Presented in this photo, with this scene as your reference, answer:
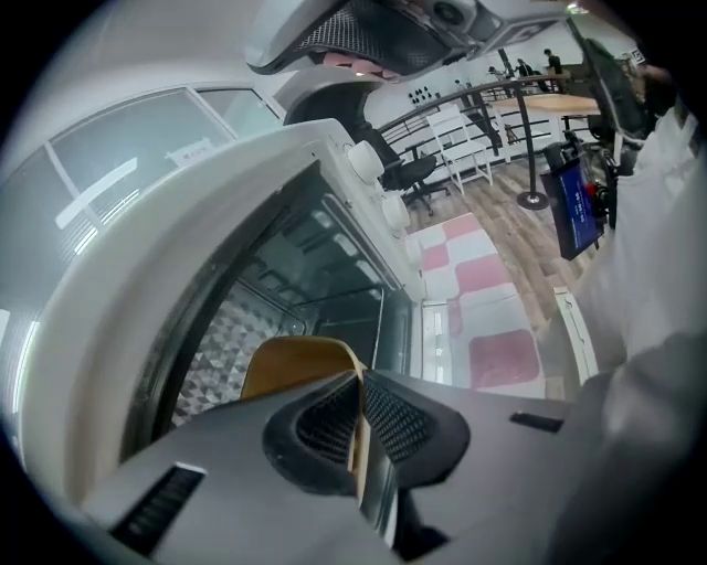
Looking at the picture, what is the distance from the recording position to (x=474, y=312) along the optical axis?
8.02 inches

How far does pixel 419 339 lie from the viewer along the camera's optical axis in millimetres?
207

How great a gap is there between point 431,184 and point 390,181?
2.179ft

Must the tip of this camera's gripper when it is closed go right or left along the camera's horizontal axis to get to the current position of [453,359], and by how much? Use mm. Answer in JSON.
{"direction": "right", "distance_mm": 118}

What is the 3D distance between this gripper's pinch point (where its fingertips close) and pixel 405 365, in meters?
0.123

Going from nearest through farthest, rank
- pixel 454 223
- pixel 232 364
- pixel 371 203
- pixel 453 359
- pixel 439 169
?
pixel 371 203 < pixel 453 359 < pixel 232 364 < pixel 454 223 < pixel 439 169

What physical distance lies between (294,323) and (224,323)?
5.32 inches

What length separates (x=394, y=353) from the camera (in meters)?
0.224

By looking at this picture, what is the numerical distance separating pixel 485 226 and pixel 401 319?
1375 mm

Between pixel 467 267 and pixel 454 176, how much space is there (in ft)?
7.035

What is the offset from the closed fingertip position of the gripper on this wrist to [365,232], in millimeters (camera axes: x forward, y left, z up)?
(45, -2, 103)

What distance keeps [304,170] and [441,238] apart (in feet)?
1.026

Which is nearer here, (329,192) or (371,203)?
(329,192)

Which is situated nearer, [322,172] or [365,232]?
[322,172]

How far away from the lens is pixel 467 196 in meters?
1.405

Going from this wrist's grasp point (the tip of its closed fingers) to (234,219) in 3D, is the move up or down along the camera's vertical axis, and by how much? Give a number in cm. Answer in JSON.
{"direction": "up", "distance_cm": 7.9}

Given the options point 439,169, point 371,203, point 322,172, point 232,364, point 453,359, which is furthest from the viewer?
point 439,169

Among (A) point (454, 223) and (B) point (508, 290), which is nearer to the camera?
(B) point (508, 290)

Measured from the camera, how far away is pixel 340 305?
0.271m

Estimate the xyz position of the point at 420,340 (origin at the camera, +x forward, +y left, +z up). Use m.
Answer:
(0.206, -0.086, -0.074)

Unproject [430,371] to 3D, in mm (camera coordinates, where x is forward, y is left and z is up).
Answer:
(185, -94, -110)

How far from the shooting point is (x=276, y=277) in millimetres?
243

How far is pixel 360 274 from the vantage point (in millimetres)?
204

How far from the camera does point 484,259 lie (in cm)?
23.7

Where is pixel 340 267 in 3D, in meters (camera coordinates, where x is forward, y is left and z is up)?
(0.201, 0.017, 0.020)

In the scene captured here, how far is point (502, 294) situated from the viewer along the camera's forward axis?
0.629 feet

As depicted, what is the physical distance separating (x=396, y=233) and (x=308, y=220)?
93mm
